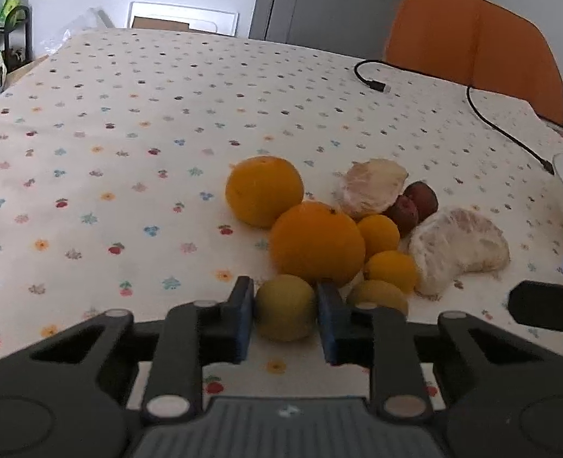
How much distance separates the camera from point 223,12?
1.489 meters

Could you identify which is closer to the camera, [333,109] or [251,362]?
[251,362]

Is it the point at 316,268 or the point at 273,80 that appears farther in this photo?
the point at 273,80

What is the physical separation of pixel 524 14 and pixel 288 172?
4.760 ft

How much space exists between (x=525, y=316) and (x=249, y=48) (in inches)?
16.68

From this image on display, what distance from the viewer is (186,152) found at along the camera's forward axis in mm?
250

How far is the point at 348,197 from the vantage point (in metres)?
0.212

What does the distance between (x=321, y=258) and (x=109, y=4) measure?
1704mm

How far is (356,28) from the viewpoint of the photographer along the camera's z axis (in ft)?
5.157

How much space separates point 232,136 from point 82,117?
0.364 feet

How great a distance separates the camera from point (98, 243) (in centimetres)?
17.7

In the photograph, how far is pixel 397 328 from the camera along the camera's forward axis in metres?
0.091

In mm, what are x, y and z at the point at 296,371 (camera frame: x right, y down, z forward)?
(6, 56, 152)

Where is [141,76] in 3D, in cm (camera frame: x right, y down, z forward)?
(-12.7, -13.4, 33.0)

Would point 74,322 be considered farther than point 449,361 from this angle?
Yes

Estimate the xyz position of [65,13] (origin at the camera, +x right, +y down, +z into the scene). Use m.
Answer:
(-0.935, -0.895, 1.371)

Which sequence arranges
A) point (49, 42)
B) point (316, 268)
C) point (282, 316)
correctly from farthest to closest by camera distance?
1. point (49, 42)
2. point (316, 268)
3. point (282, 316)

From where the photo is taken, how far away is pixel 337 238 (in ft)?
0.557

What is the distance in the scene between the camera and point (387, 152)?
0.311 metres

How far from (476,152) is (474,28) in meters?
0.531

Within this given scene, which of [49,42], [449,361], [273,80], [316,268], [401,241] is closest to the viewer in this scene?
[449,361]

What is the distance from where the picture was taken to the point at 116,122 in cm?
26.1

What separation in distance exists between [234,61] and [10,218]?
0.302 m
